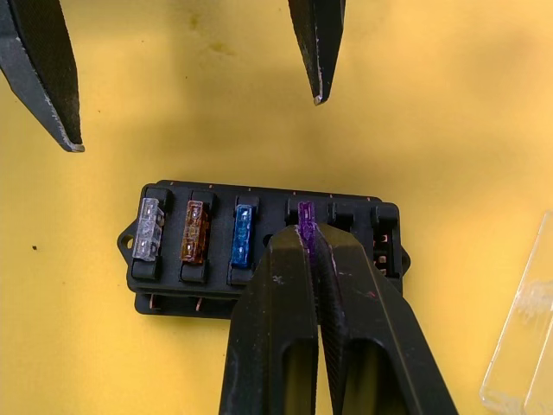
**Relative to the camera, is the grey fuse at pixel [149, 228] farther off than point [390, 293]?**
yes

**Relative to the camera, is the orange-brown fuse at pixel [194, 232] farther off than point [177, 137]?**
no

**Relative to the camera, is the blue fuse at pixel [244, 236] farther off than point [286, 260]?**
yes

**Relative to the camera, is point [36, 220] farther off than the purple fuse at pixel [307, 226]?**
yes

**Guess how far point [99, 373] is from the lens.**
~12.1 cm

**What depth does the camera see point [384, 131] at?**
~15.6 cm

